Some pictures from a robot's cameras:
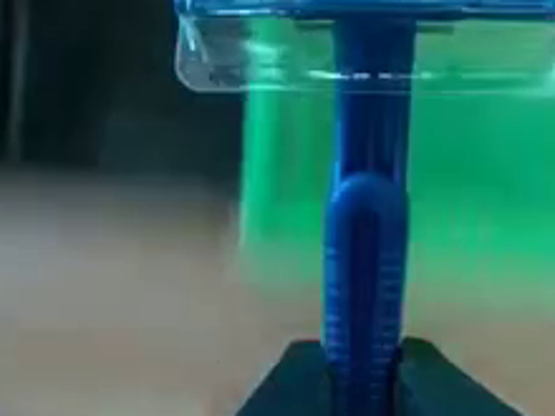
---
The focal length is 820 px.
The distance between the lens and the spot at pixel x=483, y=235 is 237 millimeters.
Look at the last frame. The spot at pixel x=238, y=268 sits 254 millimeters from the camera.
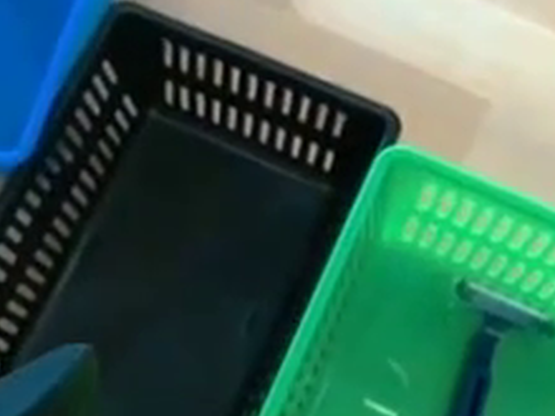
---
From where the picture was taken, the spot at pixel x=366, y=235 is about 286 millimeters away.
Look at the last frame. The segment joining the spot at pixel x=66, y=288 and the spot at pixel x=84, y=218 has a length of 28 millimeters.
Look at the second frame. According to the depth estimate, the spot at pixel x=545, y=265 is 294 millimeters from the camera.
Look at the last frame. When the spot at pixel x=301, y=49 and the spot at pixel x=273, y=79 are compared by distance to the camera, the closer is the spot at pixel x=273, y=79.
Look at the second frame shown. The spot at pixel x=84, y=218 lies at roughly 319 millimeters from the camera.
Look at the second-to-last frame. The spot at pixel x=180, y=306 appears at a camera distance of 259 millimeters.
